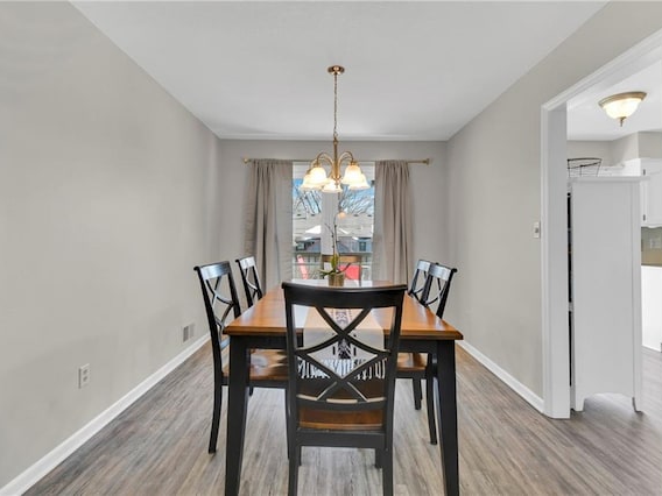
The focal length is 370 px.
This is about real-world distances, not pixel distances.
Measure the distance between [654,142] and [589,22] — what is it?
125 inches

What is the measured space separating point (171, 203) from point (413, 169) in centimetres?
286

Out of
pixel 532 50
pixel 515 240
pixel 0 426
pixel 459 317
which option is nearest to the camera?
pixel 0 426

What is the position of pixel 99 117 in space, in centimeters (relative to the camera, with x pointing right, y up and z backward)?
(-141, 80, -225)

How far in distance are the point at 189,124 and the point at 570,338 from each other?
376 centimetres

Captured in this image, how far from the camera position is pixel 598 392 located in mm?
2499

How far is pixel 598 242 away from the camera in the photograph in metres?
2.52

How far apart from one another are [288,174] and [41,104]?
2906mm

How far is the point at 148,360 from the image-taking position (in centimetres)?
289

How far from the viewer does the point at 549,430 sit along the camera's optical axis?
2297mm

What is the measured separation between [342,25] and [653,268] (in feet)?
13.7

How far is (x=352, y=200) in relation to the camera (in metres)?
4.72

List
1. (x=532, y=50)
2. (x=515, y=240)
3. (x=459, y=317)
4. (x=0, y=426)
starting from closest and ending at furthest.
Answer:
(x=0, y=426), (x=532, y=50), (x=515, y=240), (x=459, y=317)

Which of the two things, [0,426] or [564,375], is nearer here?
[0,426]

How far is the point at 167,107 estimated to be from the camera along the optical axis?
10.4ft

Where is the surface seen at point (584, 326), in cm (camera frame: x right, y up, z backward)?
(173, -54, -251)

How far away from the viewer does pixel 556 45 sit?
2380 millimetres

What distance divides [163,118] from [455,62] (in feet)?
7.77

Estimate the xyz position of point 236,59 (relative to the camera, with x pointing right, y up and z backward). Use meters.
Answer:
(-0.67, 1.33, -2.60)

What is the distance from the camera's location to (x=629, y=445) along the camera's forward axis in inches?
83.2

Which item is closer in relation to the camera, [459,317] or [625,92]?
[625,92]

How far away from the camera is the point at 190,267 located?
373cm

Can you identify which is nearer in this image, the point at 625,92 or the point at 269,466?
the point at 269,466
